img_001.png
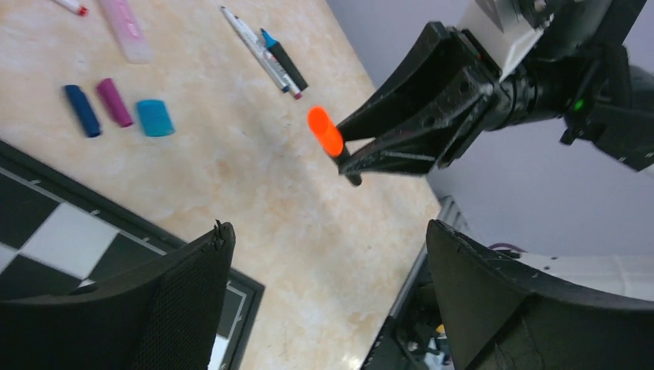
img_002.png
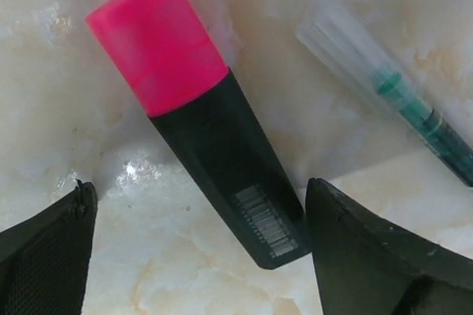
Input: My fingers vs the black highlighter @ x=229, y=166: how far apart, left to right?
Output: right by 0.8 centimeters
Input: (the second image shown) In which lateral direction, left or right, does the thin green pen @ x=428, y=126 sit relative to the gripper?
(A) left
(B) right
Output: B
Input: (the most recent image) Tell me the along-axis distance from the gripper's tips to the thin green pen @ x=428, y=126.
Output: 0.9 centimeters
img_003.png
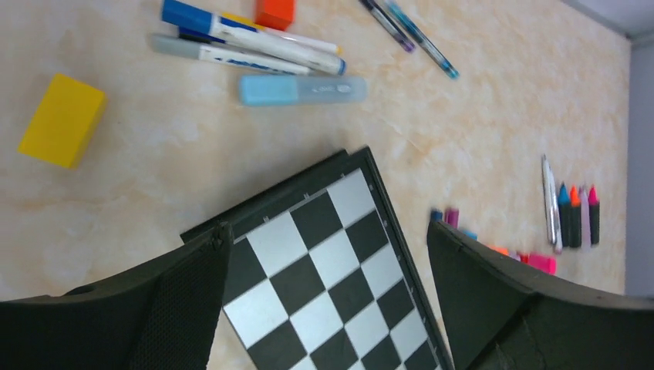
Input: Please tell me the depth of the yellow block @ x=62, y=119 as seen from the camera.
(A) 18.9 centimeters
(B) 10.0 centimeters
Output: A
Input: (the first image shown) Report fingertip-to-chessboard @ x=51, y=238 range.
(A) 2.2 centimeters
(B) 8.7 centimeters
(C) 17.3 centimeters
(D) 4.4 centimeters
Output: C
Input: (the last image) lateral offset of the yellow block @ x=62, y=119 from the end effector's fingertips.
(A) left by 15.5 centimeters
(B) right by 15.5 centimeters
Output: A
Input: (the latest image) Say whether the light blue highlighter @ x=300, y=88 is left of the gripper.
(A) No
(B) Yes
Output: B
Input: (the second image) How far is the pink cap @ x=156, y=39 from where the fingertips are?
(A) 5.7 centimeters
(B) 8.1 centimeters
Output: A
